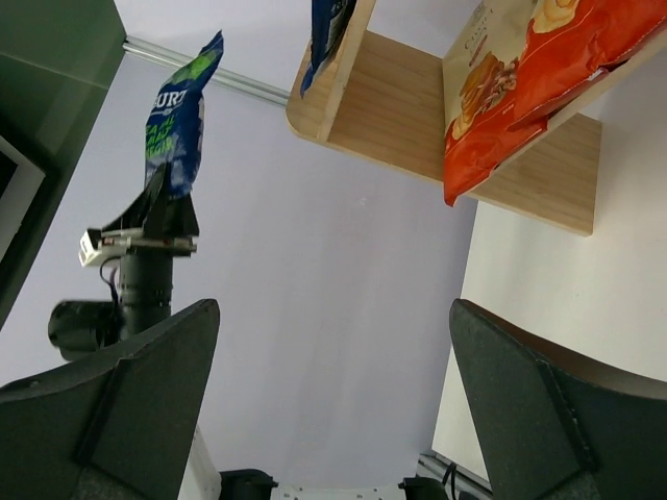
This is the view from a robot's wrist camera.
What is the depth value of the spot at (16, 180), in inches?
85.4

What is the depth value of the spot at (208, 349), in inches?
5.5

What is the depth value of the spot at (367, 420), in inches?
35.3

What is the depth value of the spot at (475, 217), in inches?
39.4

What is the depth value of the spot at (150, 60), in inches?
38.7

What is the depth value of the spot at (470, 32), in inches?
21.1

